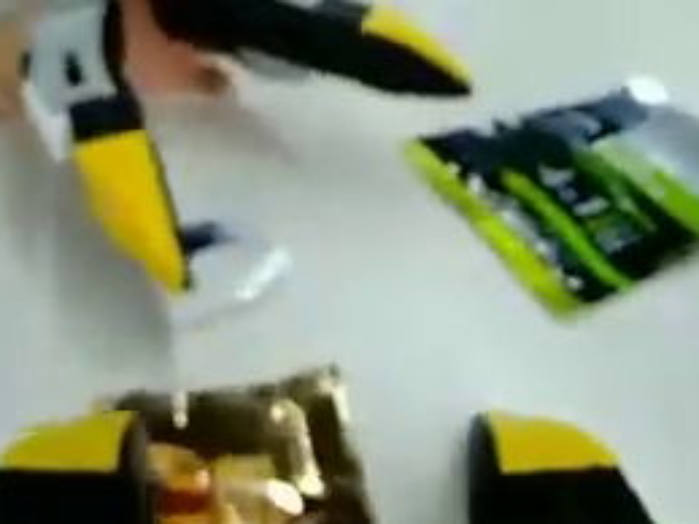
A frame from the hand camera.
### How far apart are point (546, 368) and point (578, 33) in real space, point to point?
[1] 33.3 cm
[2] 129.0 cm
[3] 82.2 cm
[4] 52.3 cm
[1] 33.3 cm

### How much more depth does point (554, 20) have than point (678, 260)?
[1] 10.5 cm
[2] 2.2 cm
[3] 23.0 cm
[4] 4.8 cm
[3] 23.0 cm

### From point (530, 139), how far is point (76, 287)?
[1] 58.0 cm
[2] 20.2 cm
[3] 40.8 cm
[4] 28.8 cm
[2] 20.2 cm

